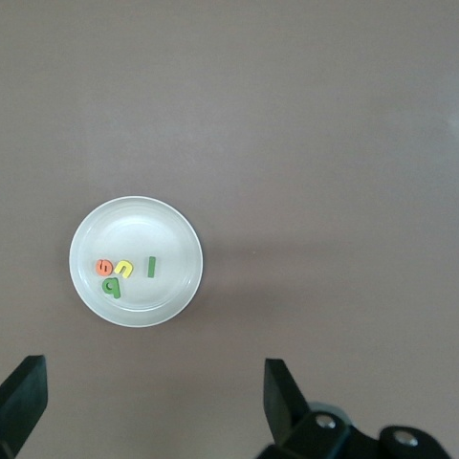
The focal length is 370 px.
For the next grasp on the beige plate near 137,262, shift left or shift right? left
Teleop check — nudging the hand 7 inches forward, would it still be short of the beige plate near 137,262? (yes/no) yes
